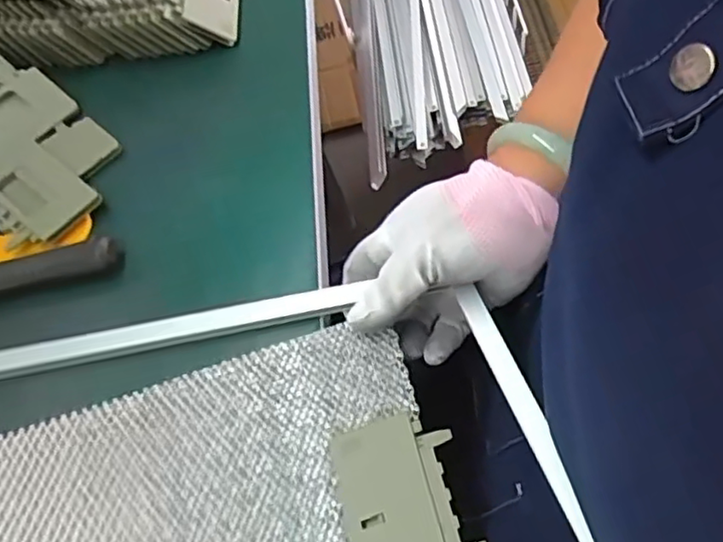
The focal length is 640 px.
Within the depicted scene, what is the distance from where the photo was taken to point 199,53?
482mm

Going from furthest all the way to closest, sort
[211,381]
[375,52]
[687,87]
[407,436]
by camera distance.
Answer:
[375,52] > [211,381] > [407,436] > [687,87]

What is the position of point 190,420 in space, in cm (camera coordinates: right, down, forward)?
(-8.3, 7.4, 35.3)

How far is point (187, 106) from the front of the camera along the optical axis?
0.47 m

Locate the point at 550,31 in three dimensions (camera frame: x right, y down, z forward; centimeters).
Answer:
(26.3, -33.3, 83.0)

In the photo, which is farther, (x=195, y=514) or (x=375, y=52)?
(x=375, y=52)

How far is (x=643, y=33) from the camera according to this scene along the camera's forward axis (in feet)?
0.63

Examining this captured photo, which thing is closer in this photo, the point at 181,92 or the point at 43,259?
the point at 43,259

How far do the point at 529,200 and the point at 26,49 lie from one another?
1.268 ft

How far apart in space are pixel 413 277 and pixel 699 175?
6.81 inches

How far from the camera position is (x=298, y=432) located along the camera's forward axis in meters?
0.34

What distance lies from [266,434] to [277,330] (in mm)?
58

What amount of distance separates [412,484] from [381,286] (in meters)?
0.10

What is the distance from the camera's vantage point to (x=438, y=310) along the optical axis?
0.39 m

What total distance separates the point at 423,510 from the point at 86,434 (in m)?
0.17

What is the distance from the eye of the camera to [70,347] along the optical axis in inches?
15.02

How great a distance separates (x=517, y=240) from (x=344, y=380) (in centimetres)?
11.6

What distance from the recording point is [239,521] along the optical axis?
327 mm

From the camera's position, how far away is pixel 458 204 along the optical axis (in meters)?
0.32

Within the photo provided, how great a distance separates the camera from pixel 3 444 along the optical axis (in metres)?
0.36

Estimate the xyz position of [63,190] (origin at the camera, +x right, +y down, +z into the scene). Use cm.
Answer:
(-18.2, -5.3, 43.3)

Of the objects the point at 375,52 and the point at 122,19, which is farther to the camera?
the point at 375,52

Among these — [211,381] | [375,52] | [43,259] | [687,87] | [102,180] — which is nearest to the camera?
[687,87]
